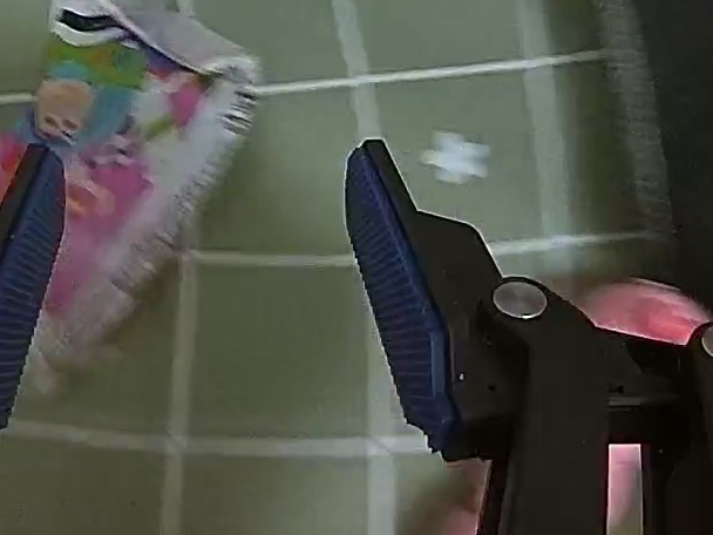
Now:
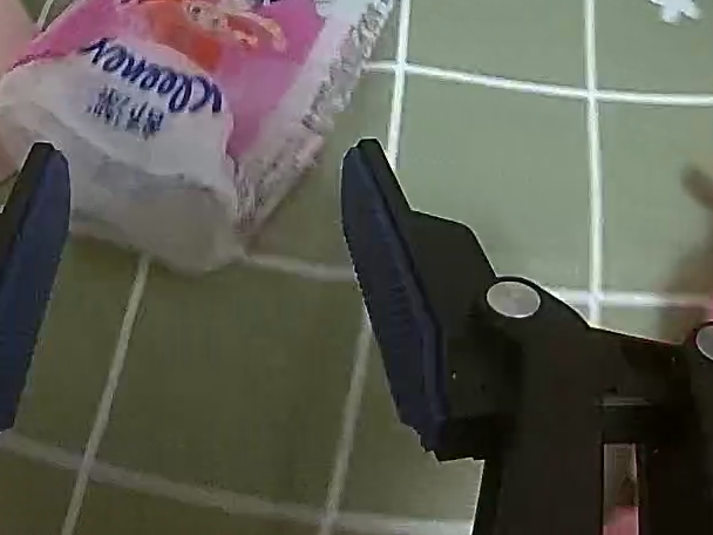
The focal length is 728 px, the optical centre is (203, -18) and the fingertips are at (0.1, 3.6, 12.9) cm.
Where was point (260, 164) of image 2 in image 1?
[79, 321]
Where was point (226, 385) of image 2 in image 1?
[69, 533]
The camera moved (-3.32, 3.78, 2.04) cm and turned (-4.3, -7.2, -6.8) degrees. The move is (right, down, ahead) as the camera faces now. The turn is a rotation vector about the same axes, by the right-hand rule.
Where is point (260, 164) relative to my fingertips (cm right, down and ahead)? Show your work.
Same point in image 1: (79, 321)
Lens distortion: too large to triangulate
Estimated depth ≈ 14.3 cm
Right of the camera = (x - centre x) * depth / focal length = (260 - 203) * 14.3 / 728 = 1.1 cm
Down from the camera = (y - centre y) * depth / focal length = (164 - (-18)) * 14.3 / 728 = 3.6 cm
Offset = (right, down, depth) - fingertips = (1.1, 3.6, 14.3) - (0.1, 3.6, 12.9) = (1.0, 0.0, 1.4) cm
Would the fingertips close on that exact spot? maybe
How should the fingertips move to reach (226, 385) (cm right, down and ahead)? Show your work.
Same point in image 1: (69, 533)
Lens distortion: too large to triangulate
Estimated depth ≈ 12.5 cm
Right of the camera ≈ 0.5 cm
Down from the camera ≈ 7.8 cm
Offset = (right, down, depth) - fingertips = (0.5, 7.8, 12.5) - (0.1, 3.6, 12.9) = (0.4, 4.2, -0.4) cm
Would the fingertips close on that exact spot? no
